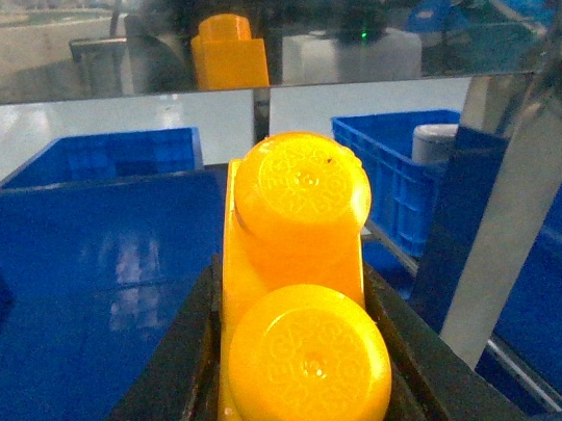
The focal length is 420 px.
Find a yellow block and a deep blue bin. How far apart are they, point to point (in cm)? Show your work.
Yellow block: at (304, 358), depth: about 6.4 cm
Deep blue bin: at (98, 157), depth: about 98.2 cm
Difference across the image: about 37.4 cm
Depth difference = 98.2 - 6.4 = 91.8 cm
Distance = sqrt(difference across the image^2 + depth difference^2) = sqrt(37.4^2 + 91.8^2) = 99.1 cm
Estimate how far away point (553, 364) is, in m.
0.449
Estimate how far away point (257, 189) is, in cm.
7.4
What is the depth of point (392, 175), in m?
0.732
